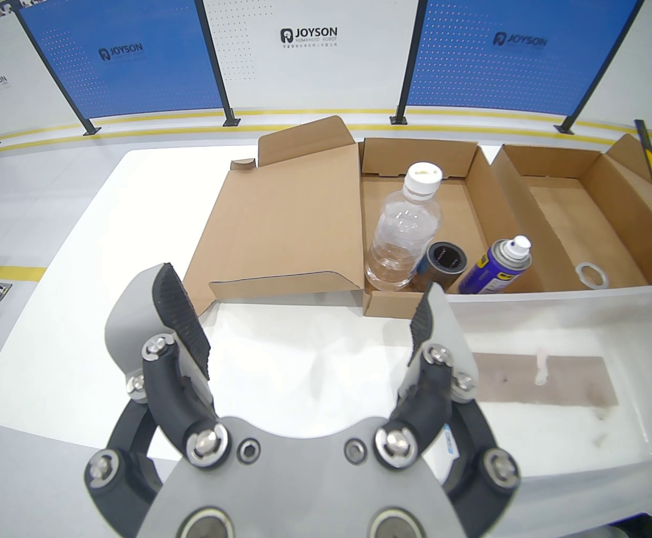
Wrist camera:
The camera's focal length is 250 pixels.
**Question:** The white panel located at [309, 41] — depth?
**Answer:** Close to 1.75 m.

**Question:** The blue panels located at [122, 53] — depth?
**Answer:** Close to 1.75 m.

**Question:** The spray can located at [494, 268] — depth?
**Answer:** Close to 0.30 m.

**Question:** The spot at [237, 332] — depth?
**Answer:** Close to 0.33 m.

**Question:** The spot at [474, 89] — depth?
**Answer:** Close to 2.00 m.

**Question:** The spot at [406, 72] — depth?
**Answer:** Close to 1.89 m.

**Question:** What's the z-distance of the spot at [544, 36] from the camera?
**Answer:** Roughly 1.66 m.

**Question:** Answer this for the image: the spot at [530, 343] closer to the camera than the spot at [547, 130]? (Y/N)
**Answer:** Y

